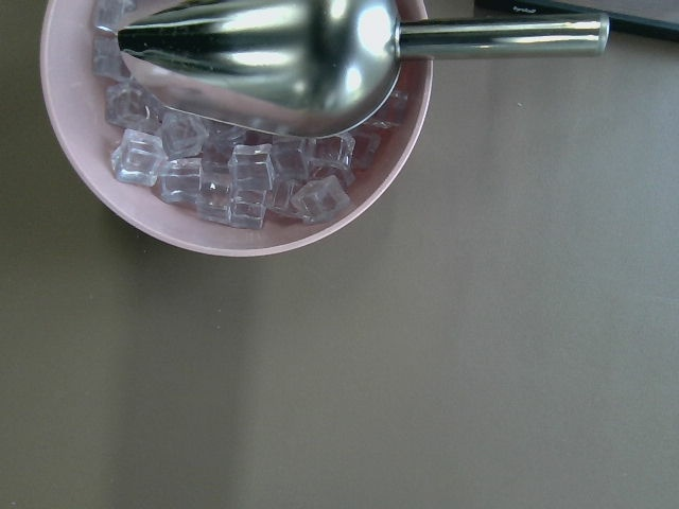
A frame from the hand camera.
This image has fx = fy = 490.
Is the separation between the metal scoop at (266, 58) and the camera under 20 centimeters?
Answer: no
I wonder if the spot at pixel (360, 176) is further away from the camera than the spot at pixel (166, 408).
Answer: no
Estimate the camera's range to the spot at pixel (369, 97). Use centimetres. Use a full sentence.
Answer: The camera sees the spot at pixel (369, 97) at a depth of 24.9 centimeters.
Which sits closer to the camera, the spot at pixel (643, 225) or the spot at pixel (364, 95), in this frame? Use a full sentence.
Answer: Between the spot at pixel (643, 225) and the spot at pixel (364, 95), the one more in the foreground is the spot at pixel (364, 95).
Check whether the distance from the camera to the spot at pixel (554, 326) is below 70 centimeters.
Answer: yes
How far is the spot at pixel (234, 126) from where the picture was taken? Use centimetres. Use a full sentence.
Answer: As far as I can tell, the spot at pixel (234, 126) is 28.6 centimeters from the camera.
